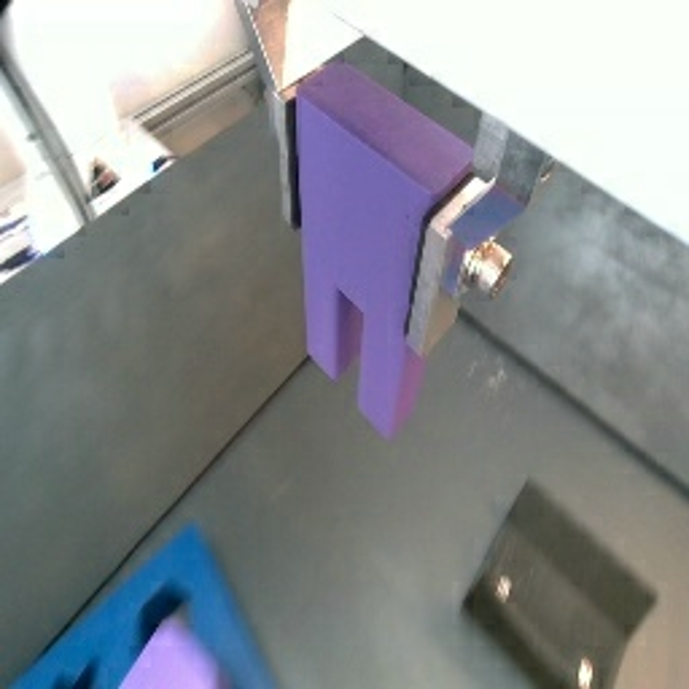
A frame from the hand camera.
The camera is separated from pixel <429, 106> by 56 centimeters.
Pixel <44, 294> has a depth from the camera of 35 centimeters.
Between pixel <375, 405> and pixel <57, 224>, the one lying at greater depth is pixel <57, 224>.
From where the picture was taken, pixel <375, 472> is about 44 centimeters away.
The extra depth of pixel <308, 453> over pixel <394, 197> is 33 centimeters.
